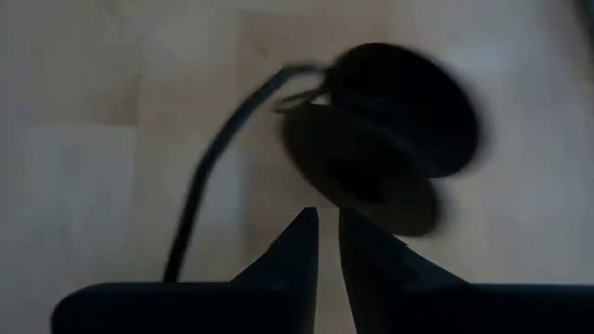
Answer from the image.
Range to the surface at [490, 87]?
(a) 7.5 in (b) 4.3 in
(a)
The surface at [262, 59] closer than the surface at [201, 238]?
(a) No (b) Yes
(a)
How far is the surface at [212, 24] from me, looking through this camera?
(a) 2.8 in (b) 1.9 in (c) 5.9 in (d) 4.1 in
(c)
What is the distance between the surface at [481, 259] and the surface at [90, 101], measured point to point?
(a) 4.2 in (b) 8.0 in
(b)
